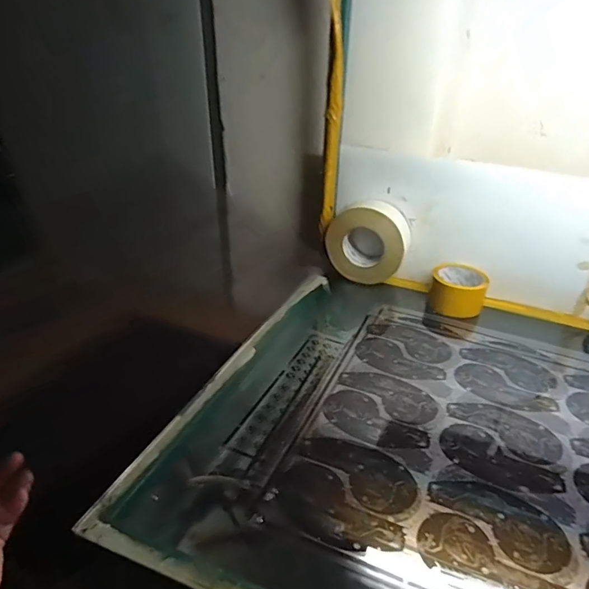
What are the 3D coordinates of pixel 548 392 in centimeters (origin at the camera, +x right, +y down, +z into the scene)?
(35.0, 13.5, 57.2)

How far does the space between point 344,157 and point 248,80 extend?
253 millimetres

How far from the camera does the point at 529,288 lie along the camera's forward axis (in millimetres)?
790

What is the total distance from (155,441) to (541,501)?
42.3 cm

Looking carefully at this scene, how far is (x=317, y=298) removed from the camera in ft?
3.183

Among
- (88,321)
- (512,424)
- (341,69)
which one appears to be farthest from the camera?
(88,321)

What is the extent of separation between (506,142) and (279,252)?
0.506 meters

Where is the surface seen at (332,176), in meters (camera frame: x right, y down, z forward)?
(0.072, -0.209, 0.816)

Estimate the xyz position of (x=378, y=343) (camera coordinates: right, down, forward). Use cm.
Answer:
(13.0, 7.7, 66.2)

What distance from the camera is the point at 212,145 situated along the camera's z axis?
997 millimetres

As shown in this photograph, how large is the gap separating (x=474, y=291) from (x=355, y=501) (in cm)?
46.9

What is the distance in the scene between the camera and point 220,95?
945 millimetres

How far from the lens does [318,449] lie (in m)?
0.476

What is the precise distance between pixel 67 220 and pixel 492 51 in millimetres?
1246

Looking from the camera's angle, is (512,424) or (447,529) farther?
(512,424)

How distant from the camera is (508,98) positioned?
2.813 feet

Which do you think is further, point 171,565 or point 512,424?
point 512,424

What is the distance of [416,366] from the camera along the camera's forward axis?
619 millimetres

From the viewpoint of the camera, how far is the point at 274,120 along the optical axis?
903 millimetres

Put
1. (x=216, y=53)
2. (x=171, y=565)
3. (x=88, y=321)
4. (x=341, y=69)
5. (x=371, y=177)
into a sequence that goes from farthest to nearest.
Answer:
(x=88, y=321), (x=216, y=53), (x=371, y=177), (x=341, y=69), (x=171, y=565)

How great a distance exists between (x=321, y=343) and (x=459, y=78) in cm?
56.8

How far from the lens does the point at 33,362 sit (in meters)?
1.305
